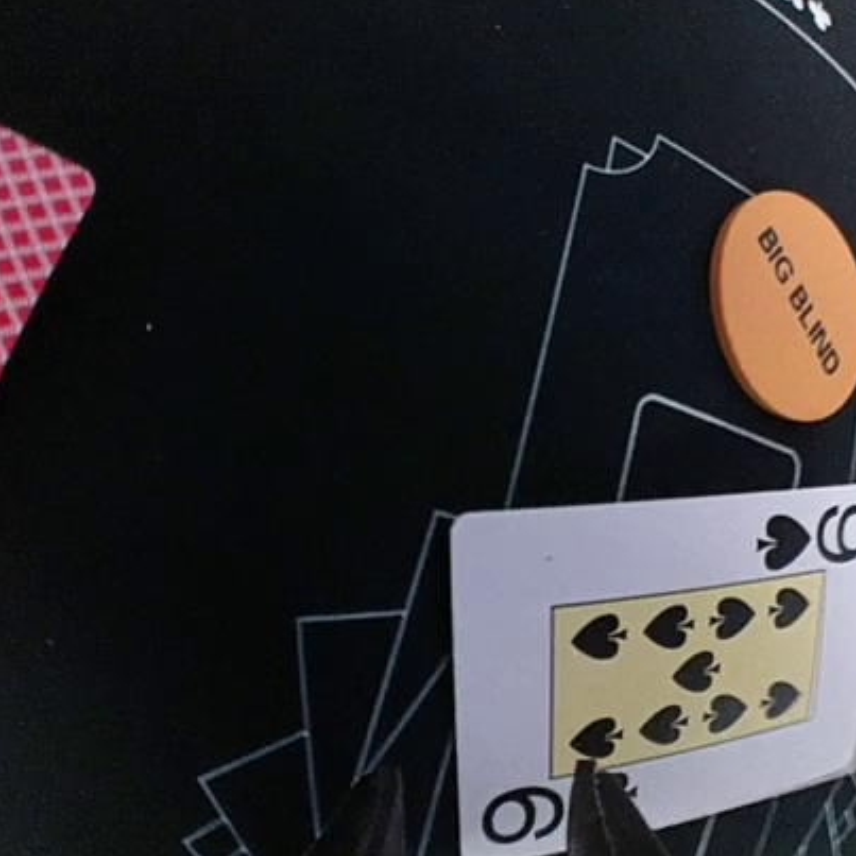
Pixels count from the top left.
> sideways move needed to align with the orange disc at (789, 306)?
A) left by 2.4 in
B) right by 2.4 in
B
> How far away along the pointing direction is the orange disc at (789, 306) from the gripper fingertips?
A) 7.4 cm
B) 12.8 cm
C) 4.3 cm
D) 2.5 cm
A
